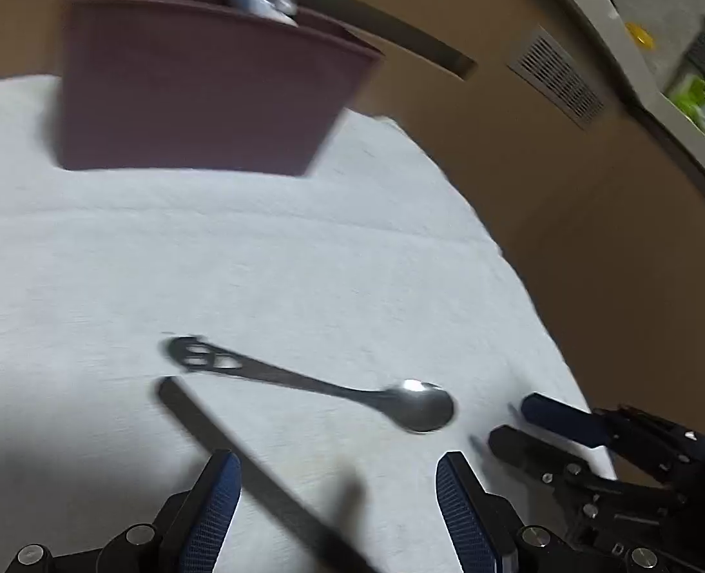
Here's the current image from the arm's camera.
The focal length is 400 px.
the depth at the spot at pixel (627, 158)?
61.7 cm
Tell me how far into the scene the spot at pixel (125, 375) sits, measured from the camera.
12.9 cm
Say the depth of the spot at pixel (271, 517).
12.1 cm
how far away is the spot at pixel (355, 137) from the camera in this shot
36.6 cm
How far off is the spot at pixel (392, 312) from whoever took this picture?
22.6 cm
